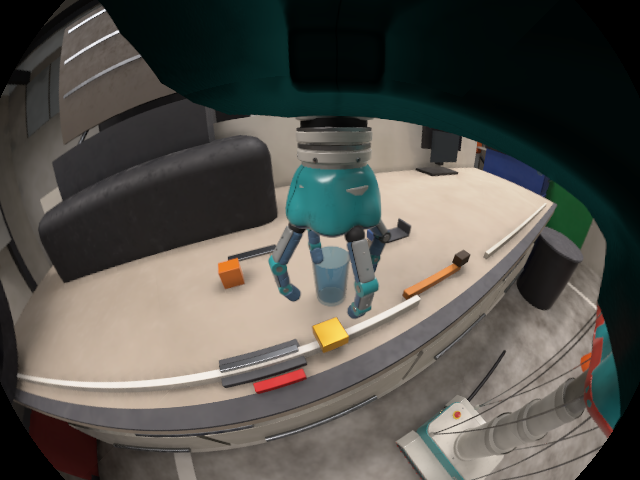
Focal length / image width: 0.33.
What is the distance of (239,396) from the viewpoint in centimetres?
24.0

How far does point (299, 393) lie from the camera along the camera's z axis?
0.25 m

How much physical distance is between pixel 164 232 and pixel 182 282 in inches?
8.80

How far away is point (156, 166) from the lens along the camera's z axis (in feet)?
1.56

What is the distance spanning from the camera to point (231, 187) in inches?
23.32

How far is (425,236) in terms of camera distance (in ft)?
1.97

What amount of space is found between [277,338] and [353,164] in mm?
314

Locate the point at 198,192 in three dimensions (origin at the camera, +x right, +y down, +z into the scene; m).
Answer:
(-0.367, -0.143, 0.554)

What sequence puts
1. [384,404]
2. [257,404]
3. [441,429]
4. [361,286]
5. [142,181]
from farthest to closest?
[384,404]
[441,429]
[142,181]
[257,404]
[361,286]

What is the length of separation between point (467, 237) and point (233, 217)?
775 millimetres

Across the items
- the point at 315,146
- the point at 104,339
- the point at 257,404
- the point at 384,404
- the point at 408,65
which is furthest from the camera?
the point at 384,404

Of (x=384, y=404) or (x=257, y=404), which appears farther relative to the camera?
(x=384, y=404)

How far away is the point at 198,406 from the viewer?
0.699 feet

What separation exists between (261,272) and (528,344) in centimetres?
201.2

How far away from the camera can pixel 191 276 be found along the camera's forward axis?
47.9 cm

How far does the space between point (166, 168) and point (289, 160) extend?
63.2 cm

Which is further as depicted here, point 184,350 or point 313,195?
point 184,350

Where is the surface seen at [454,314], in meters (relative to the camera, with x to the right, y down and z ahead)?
(0.271, 0.150, 0.347)

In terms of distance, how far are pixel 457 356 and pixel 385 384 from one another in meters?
0.81

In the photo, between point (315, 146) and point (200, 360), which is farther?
point (200, 360)

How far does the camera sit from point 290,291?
20.5cm

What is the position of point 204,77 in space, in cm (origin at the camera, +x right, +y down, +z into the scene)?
(-1.3, -1.8, 1.6)

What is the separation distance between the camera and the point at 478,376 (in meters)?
0.90
